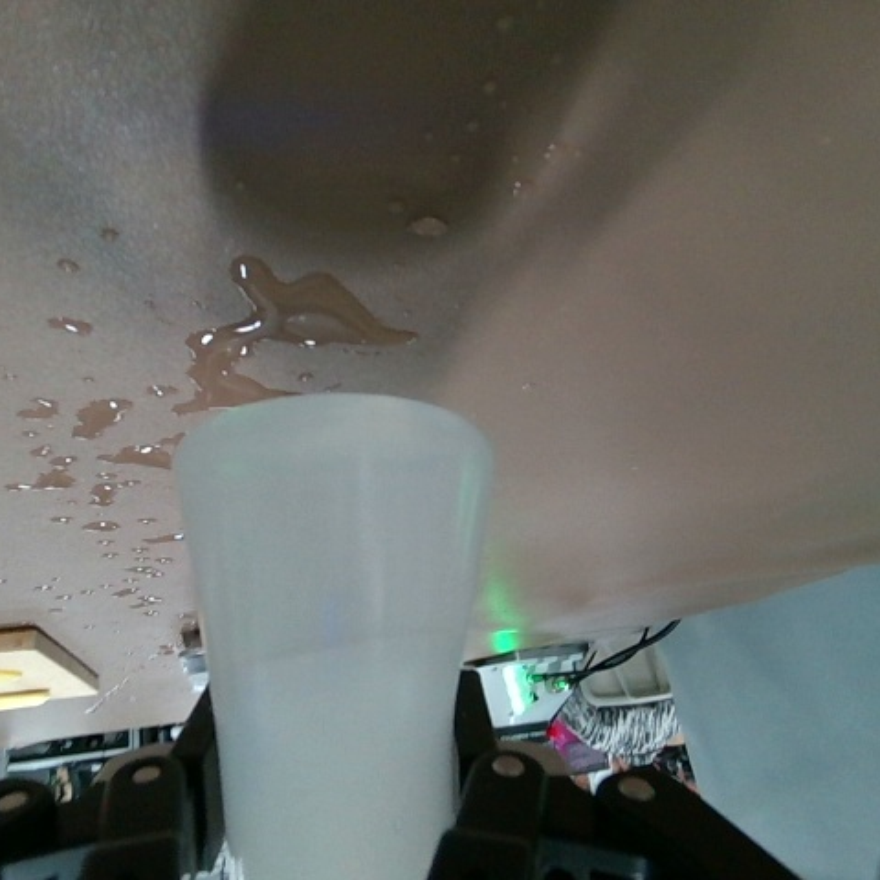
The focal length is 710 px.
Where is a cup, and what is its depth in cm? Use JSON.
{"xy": [334, 505], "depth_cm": 12.6}
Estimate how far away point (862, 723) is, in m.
1.463
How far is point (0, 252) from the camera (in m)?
0.154
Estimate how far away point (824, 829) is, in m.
1.550
